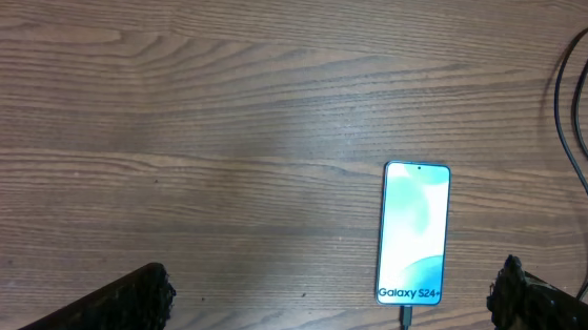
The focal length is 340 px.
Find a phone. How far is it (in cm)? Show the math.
Position in the image: (417, 182)
Endpoints: (408, 304), (418, 163)
Span in pixels = √((418 - 408)² + (304 - 163)²) = 141 px
Physical span ≈ 15.6 cm
Depth = focal length × physical span / span in pixels = 340 × 15.6 / 141 = 37.6 cm
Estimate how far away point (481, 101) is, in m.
0.40
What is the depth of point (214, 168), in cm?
35.5
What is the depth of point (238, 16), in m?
0.36
